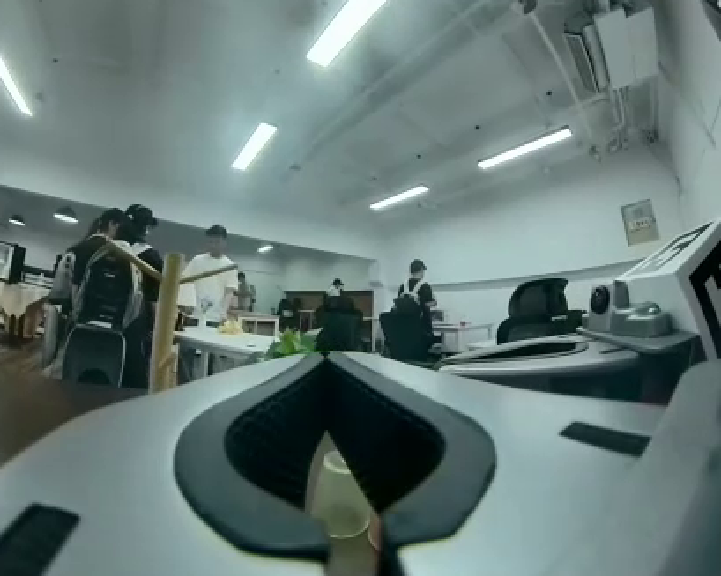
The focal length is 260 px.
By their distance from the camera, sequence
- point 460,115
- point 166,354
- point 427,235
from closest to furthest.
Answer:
point 166,354 < point 460,115 < point 427,235

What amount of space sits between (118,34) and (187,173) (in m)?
2.486

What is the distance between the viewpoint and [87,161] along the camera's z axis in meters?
2.443

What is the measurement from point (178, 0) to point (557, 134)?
4328 mm

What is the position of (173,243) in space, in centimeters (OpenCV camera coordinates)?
(-361.3, -72.5, 435.0)

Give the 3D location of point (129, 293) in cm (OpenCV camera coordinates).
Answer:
(-113.0, 8.4, 104.5)

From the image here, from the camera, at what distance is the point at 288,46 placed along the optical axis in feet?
6.501

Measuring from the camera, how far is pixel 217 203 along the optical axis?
13.310 ft

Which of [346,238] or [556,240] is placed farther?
[346,238]

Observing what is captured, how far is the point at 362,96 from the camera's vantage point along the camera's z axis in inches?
100.96

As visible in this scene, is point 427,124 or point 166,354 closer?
point 166,354

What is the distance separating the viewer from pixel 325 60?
1.519 metres

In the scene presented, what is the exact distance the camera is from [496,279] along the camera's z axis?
465.4 cm

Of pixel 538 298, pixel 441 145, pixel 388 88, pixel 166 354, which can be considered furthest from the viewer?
pixel 441 145

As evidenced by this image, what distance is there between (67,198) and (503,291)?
7.259 metres

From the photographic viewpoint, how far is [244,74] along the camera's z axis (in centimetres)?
229.4

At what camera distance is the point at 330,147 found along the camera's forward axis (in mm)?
3748

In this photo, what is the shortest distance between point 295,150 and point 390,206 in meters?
2.683

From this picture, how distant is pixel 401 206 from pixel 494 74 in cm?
370.9

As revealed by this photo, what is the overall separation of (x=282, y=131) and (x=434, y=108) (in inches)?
88.06

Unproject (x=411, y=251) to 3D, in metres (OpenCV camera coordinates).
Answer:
(1.132, -0.790, 5.845)

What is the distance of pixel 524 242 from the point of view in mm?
4288

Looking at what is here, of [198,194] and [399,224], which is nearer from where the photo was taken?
[198,194]
